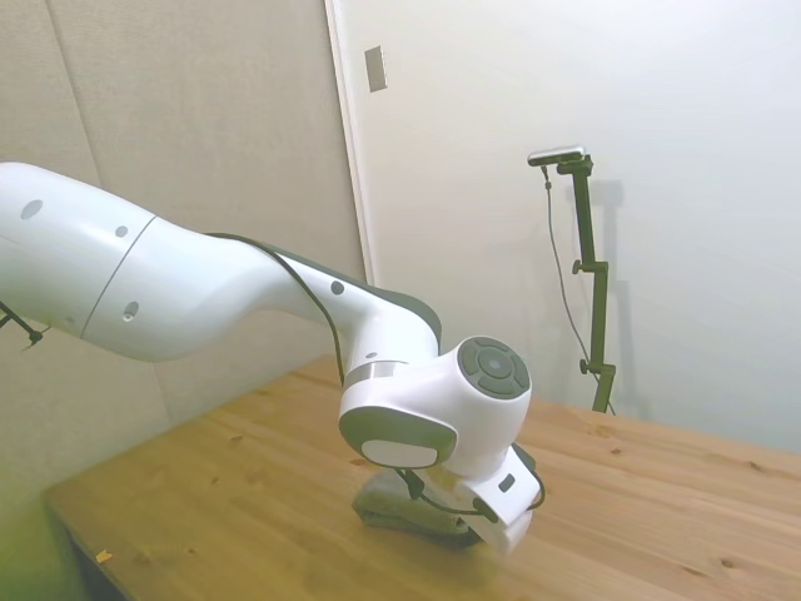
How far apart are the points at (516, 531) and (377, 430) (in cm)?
20.9
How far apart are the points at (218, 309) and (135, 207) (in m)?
0.099
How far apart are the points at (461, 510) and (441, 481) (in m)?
0.081
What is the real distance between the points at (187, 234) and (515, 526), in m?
0.427
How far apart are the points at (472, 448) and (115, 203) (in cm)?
36.0
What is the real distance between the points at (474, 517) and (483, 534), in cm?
2.2
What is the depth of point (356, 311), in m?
0.509
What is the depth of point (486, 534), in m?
0.560
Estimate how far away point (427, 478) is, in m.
0.603
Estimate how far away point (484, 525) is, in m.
0.553
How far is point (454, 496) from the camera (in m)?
0.573
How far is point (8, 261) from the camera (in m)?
0.318
